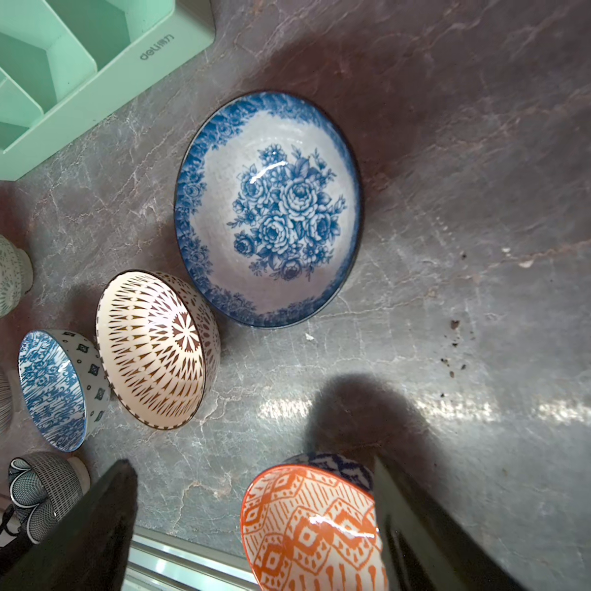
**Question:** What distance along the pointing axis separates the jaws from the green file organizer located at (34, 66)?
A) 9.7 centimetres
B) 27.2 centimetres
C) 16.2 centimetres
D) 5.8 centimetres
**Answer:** B

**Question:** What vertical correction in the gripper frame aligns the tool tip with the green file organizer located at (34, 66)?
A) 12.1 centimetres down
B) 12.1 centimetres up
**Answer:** B

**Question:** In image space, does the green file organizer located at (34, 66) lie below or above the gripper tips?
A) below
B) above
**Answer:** B

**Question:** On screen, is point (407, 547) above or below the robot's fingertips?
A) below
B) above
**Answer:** A

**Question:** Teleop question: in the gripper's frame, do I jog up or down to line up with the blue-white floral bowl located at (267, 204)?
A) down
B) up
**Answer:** B

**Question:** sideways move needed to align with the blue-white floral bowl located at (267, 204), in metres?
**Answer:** 0.010 metres right

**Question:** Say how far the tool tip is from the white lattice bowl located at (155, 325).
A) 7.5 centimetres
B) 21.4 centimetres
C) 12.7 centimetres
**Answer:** B

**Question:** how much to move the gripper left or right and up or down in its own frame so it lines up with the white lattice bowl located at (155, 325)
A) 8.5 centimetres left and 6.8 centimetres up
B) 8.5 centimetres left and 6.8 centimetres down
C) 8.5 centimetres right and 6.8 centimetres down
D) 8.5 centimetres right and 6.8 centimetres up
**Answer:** B

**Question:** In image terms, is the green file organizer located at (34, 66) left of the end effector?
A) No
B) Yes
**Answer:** B

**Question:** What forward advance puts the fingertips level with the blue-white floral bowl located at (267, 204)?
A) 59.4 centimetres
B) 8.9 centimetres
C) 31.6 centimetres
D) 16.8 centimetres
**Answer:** D

